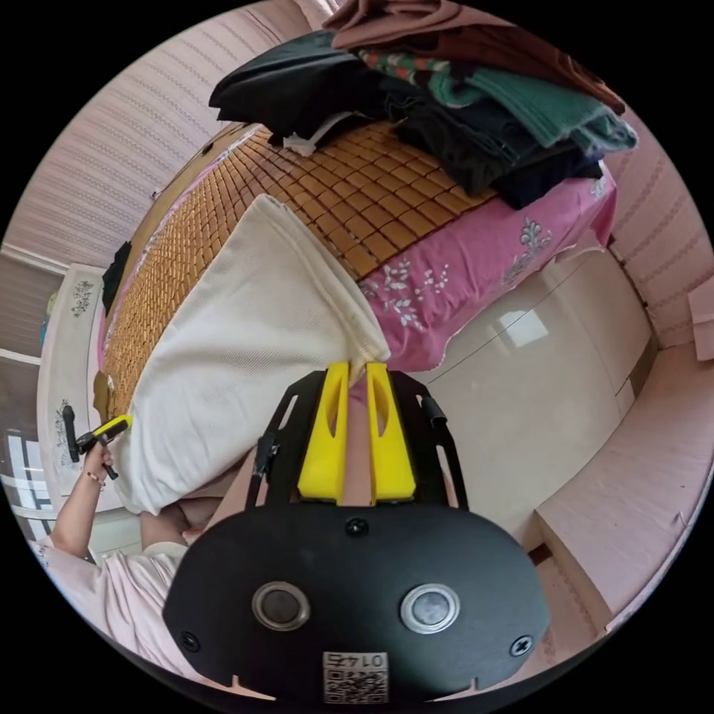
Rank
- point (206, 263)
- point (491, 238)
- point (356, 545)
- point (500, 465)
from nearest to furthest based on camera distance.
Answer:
point (356, 545) < point (491, 238) < point (206, 263) < point (500, 465)

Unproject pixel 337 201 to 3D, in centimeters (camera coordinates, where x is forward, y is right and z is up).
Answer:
(24.1, -2.8, 22.9)

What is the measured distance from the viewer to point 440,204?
194 mm

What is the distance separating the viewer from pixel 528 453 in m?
0.595

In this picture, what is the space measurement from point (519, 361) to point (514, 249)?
2.007ft

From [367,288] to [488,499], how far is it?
88.6cm

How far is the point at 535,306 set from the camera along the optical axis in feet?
2.060

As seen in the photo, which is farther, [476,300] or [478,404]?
[478,404]

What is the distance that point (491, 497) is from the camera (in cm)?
61.8

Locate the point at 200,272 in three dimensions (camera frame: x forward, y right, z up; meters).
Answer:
(0.326, -0.315, 0.185)

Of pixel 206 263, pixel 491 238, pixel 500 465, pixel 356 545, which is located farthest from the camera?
pixel 500 465

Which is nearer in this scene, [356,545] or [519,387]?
[356,545]

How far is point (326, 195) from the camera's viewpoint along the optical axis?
0.816ft

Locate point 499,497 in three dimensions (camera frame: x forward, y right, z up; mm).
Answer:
(608, 560, -523)

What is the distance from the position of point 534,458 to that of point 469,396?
386 mm

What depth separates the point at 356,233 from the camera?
22.5 centimetres

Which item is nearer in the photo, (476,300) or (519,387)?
(476,300)

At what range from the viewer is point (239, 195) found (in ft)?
1.108

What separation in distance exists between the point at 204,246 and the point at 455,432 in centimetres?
92.9

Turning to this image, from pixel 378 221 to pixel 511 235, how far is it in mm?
169

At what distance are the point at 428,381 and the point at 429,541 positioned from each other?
0.742m

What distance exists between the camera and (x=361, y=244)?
0.221 meters

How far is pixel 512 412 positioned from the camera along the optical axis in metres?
0.632
